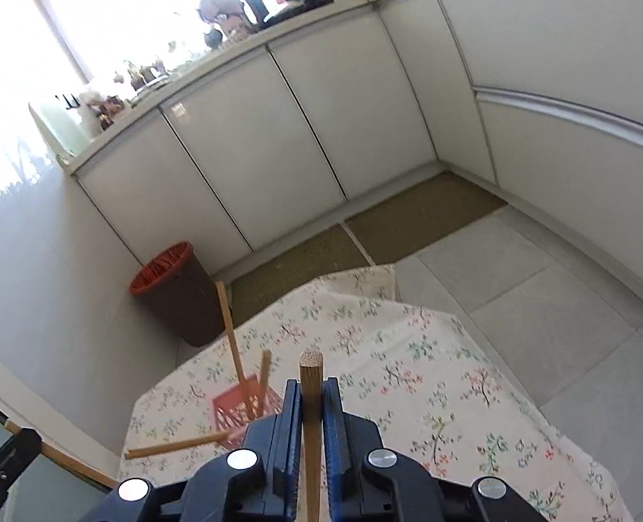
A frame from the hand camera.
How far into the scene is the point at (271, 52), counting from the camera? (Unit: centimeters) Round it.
100 cm.
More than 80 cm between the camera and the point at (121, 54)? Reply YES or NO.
YES.
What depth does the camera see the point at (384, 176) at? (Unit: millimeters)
1308 mm.
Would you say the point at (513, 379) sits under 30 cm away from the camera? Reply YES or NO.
NO.
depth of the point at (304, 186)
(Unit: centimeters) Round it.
126 cm.
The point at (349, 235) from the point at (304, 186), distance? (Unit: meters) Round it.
0.24 m.
